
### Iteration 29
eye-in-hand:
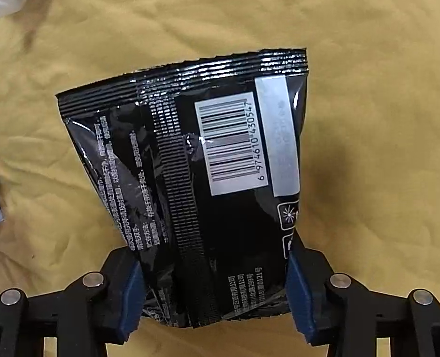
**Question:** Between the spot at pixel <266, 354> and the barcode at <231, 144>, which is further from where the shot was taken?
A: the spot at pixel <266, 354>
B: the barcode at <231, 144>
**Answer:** A

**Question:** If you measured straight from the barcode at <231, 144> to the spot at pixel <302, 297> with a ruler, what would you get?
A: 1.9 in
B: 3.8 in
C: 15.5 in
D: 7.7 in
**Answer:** A


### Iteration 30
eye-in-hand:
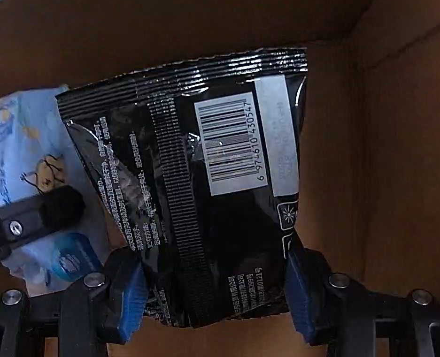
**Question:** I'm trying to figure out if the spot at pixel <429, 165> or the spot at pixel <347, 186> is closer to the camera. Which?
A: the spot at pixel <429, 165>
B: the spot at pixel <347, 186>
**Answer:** A

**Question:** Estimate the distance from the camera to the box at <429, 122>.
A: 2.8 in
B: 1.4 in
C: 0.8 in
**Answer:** A

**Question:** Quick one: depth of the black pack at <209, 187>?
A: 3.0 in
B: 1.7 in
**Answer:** A

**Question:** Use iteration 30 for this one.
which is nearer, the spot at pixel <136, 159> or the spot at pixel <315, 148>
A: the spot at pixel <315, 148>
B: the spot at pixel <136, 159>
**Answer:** B

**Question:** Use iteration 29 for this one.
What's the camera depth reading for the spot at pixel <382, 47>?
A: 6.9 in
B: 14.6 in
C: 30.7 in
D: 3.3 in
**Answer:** D

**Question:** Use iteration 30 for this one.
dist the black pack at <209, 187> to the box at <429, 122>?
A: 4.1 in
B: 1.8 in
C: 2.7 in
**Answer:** C

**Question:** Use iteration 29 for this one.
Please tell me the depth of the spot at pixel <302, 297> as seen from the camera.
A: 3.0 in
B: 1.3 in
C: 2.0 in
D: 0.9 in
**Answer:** A

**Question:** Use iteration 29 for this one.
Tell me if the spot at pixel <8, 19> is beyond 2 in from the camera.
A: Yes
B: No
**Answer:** A

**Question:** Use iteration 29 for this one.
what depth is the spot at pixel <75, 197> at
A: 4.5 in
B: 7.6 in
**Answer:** A

